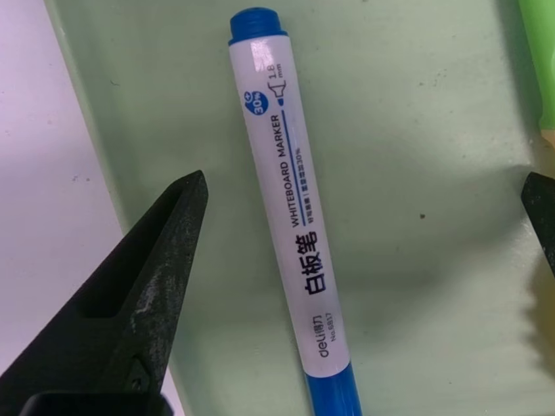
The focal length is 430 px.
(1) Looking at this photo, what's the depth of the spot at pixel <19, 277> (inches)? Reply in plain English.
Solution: The distance between the lens and the spot at pixel <19, 277> is 6.3 in.
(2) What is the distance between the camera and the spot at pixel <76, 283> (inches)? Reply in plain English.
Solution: The spot at pixel <76, 283> is at a depth of 6.2 in.
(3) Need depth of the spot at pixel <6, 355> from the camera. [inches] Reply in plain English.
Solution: From where the picture was taken, the spot at pixel <6, 355> is about 6.8 in away.
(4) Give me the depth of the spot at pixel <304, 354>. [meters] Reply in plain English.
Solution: In this image, the depth of the spot at pixel <304, 354> is roughly 0.131 m.
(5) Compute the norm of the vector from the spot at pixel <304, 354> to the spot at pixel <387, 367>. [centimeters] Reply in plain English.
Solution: The vector from the spot at pixel <304, 354> to the spot at pixel <387, 367> has a length of 3.2 cm.
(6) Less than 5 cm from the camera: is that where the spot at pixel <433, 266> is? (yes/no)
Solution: No
